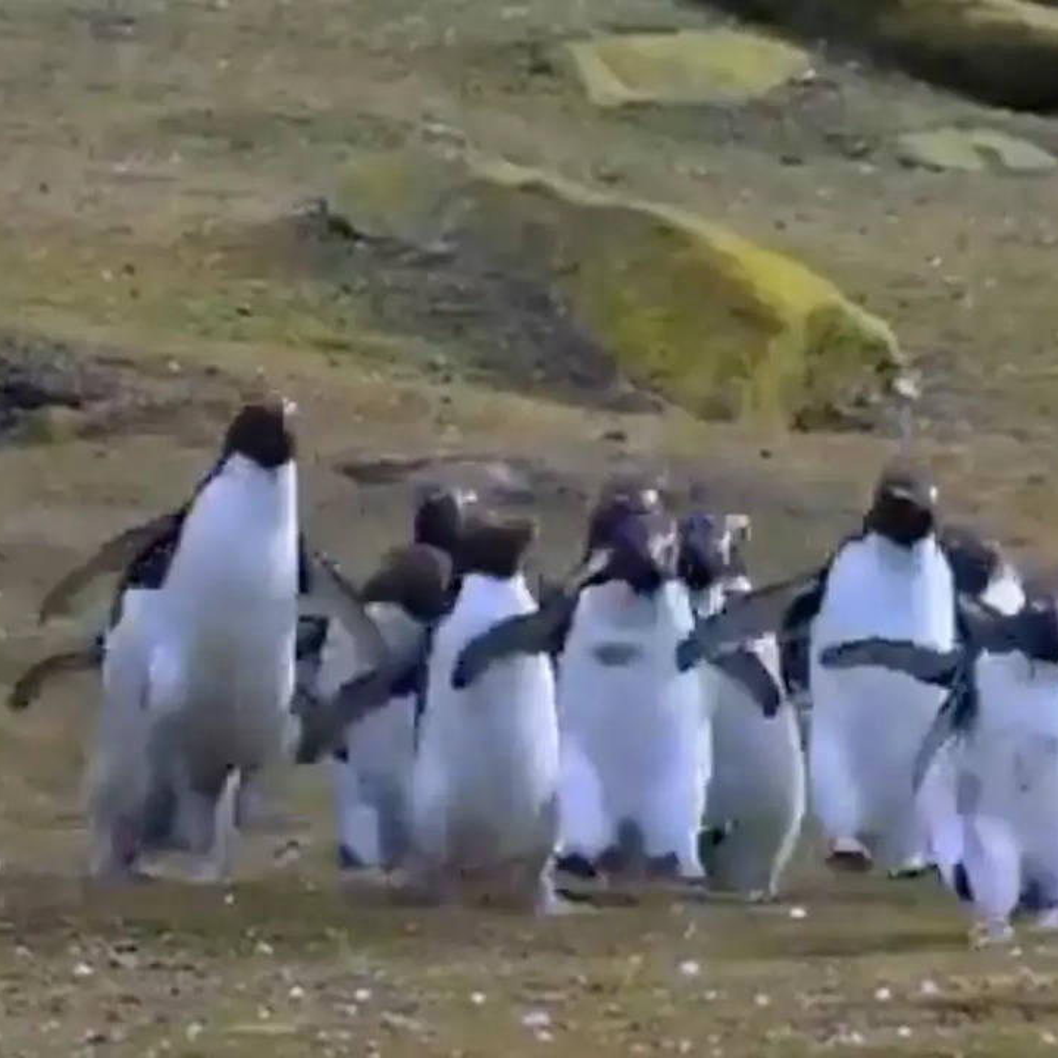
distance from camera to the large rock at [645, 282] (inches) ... 180
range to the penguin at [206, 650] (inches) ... 180
